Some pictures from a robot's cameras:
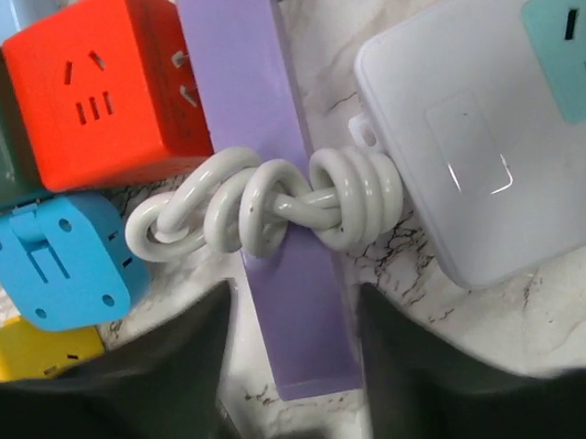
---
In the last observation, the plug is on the left.
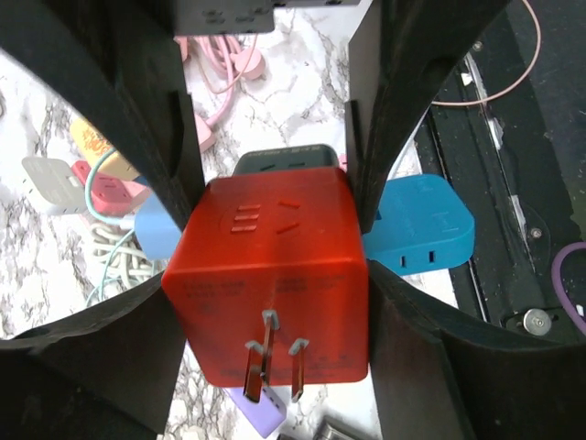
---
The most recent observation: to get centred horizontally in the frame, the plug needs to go left.
